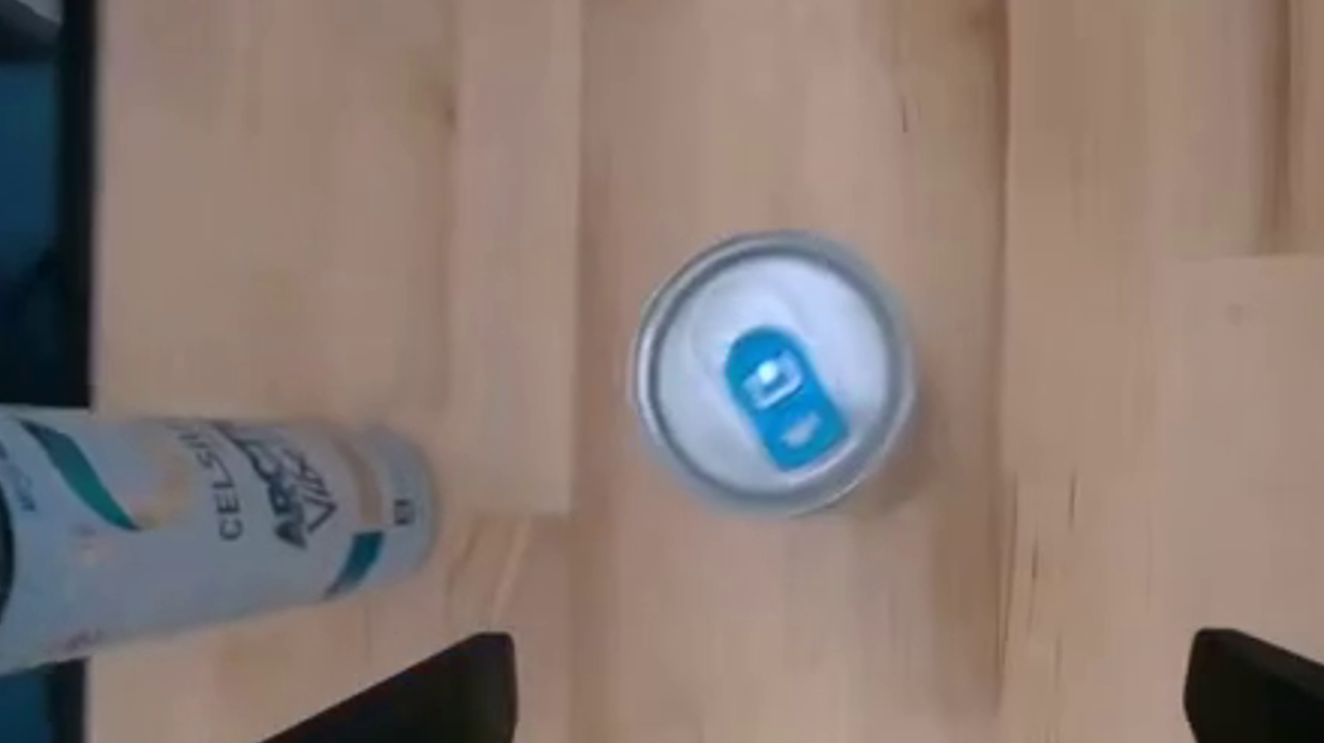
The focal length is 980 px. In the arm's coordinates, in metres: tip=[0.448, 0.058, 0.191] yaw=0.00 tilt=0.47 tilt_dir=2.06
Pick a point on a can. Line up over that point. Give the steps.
Can: at (40, 536)
Going straight down, the gripper lands at: (953, 594)
Error right in the image ≈ -0.169 m
Error up in the image ≈ 0.015 m
Image right, in the arm's axes = (cos(yaw), sin(yaw)) = (cos(0.00), sin(0.00)) = (1.000, 0.000)
Image up, in the arm's axes = (-sin(yaw), cos(yaw)) = (0.000, 1.000)
Move = error right · image right + error up · image up = -0.169 · (1.000, 0.000) + 0.015 · (0.000, 1.000) = (-0.169, 0.015) m
Target = tip + move = (0.448, 0.058) + (-0.169, 0.015) = (0.279, 0.073) m
Distance to move = √((-0.169)² + 0.015²) = 0.170 m
Lined up already (within 0.02 m)? 0.170 ≥ 0.02, so no
